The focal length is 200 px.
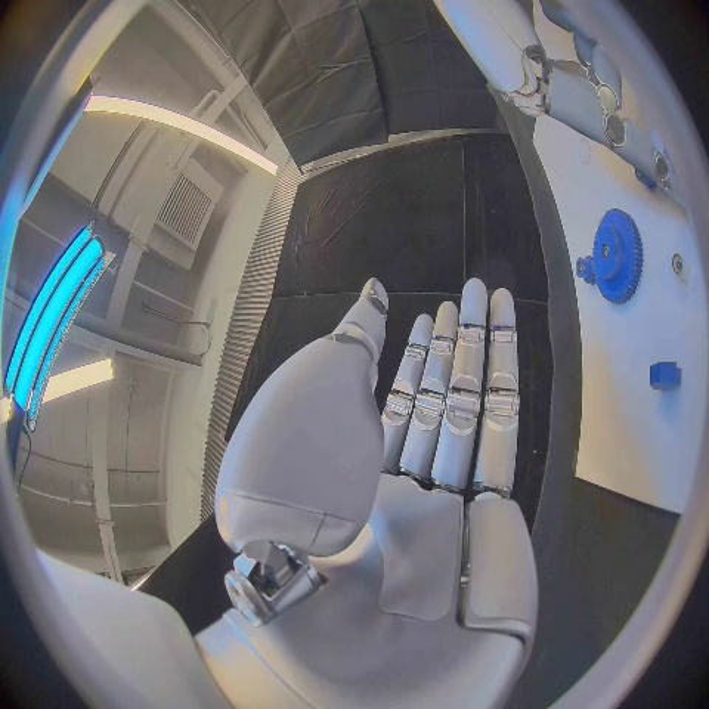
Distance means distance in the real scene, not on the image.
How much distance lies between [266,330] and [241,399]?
1.095 feet

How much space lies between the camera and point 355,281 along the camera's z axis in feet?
2.588

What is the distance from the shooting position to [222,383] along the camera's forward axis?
115.0 centimetres

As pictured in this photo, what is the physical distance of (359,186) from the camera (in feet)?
2.878

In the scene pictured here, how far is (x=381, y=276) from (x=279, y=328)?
537 millimetres

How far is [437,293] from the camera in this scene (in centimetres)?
62.8

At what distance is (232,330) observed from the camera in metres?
1.196

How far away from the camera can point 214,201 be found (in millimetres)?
1465

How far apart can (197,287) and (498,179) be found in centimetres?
231.7

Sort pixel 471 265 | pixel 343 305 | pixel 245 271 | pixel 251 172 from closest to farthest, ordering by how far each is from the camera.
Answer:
pixel 471 265 < pixel 343 305 < pixel 245 271 < pixel 251 172

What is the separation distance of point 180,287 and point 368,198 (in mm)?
1826

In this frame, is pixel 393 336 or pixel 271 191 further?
pixel 271 191

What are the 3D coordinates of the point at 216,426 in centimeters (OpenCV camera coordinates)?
(-92.9, 35.9, 110.9)

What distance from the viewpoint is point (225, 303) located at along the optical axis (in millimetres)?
1286

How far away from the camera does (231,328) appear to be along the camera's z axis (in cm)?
121.2

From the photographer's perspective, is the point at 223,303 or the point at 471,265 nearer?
the point at 471,265

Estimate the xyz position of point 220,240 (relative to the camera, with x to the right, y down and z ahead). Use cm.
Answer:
(-135.0, -93.7, 159.1)

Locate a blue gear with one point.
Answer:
(613, 256)
